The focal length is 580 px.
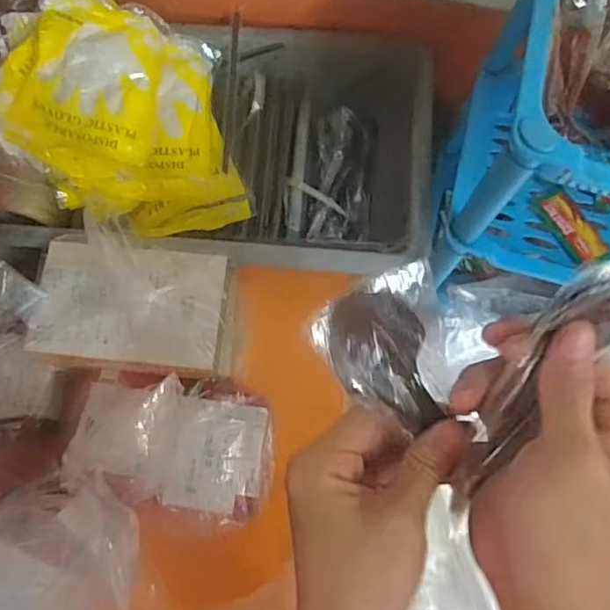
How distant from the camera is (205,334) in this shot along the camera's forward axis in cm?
52.1

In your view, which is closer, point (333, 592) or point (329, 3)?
point (333, 592)

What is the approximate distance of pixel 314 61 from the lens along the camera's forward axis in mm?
668

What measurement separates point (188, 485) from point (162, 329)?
14.4cm

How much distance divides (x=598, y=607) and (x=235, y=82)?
22.09 inches

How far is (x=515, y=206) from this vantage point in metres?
0.546

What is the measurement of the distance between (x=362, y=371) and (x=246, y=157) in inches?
17.01

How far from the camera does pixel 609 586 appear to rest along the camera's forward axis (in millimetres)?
257

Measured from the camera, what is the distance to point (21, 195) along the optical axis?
1.891ft

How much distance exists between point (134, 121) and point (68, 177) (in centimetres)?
8.9

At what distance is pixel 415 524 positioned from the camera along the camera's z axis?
0.289 meters

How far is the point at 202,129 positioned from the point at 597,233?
392mm

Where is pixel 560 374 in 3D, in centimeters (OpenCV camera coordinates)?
(10.8, 2.8, 26.6)

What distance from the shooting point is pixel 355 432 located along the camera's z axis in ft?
1.018

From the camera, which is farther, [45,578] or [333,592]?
[45,578]

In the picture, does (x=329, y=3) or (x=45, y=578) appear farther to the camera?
(x=329, y=3)

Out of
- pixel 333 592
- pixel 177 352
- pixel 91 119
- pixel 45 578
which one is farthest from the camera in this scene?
pixel 91 119

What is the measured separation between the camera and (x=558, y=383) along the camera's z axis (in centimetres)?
26.6

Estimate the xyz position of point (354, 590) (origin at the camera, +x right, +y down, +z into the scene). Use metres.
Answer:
(0.020, 0.127, 0.278)

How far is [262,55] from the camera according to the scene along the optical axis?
0.646 m

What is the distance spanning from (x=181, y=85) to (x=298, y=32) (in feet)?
0.509

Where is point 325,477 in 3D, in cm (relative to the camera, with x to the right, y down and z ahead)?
(0.8, 8.2, 29.3)

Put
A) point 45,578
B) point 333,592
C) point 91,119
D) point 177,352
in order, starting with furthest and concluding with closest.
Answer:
point 91,119
point 177,352
point 45,578
point 333,592
